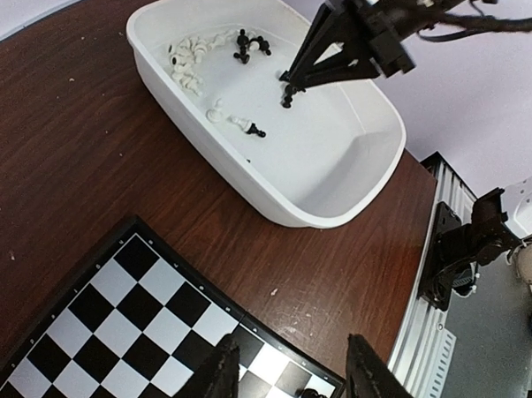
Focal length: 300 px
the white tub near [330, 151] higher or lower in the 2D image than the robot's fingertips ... higher
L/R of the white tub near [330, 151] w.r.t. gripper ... right
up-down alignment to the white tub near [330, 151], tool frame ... down 1.2 inches
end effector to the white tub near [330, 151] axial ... 13.8 inches
